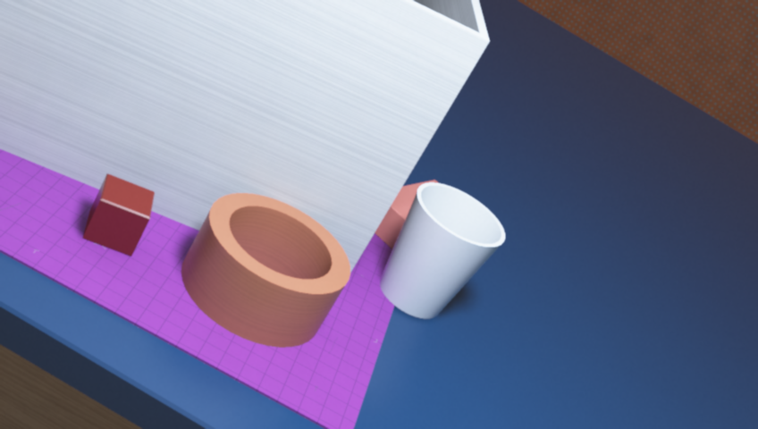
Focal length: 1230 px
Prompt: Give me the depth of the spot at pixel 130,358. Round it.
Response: Looks like 74 cm.

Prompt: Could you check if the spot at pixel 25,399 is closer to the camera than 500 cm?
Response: yep

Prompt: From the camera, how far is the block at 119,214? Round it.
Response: 80 cm or so.

